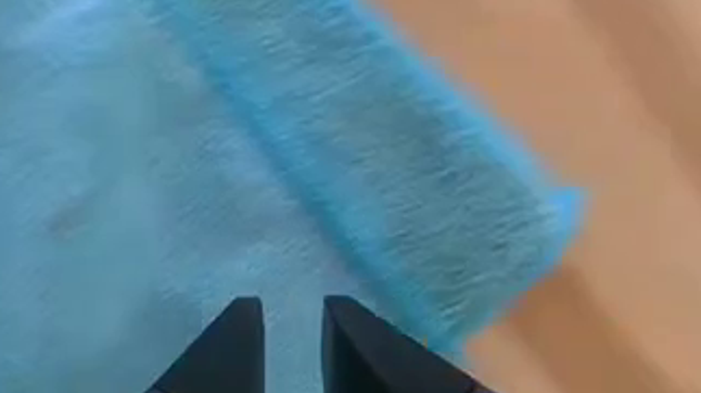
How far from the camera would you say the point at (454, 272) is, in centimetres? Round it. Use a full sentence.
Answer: The z-distance from the camera to the point at (454, 272) is 13cm.
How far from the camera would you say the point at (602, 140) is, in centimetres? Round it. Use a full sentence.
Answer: The z-distance from the camera to the point at (602, 140) is 14cm.
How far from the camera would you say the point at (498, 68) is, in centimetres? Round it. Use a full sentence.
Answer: The z-distance from the camera to the point at (498, 68) is 13cm.
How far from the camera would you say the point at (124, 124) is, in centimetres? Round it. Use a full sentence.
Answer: The z-distance from the camera to the point at (124, 124) is 12cm.
